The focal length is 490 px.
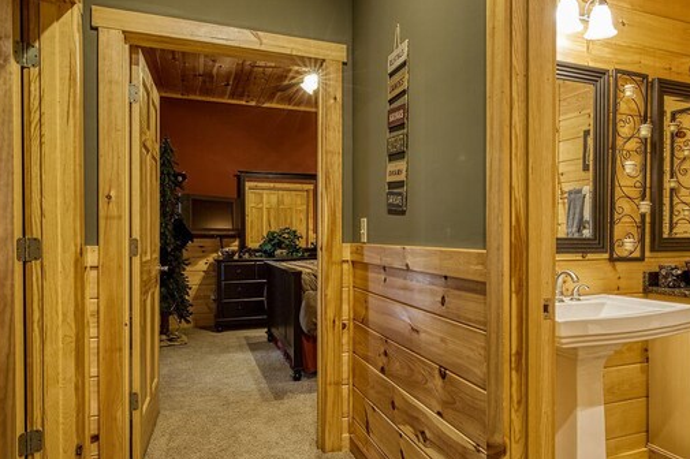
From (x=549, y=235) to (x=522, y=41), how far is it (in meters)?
0.56

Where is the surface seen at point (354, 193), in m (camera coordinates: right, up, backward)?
(0.06, 0.19, -2.64)

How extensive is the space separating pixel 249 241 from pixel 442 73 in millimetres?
5333

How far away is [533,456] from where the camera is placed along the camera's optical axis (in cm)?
137

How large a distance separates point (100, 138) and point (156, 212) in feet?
2.86

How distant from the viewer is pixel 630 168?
245cm

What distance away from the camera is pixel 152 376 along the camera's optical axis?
296 cm

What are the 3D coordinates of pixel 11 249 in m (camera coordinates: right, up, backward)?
(-1.29, -0.08, -1.98)

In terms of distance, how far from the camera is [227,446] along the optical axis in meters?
2.78

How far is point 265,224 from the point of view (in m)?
6.85

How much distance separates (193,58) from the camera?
467 cm

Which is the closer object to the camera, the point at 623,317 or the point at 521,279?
the point at 521,279

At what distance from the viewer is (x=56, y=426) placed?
2.07 m

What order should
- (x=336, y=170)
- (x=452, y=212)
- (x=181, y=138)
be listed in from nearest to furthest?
(x=452, y=212) → (x=336, y=170) → (x=181, y=138)

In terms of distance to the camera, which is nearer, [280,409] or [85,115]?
[85,115]

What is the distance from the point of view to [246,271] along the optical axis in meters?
6.02

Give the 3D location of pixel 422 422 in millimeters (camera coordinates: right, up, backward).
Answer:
(296, -732, -1809)

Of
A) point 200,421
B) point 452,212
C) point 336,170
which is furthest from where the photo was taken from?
point 200,421

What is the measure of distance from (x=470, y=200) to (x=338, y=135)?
126cm

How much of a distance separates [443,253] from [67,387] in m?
1.65

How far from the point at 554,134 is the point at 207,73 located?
4449mm

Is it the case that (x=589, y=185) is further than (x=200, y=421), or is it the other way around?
(x=200, y=421)

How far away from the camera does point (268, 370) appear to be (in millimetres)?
4293
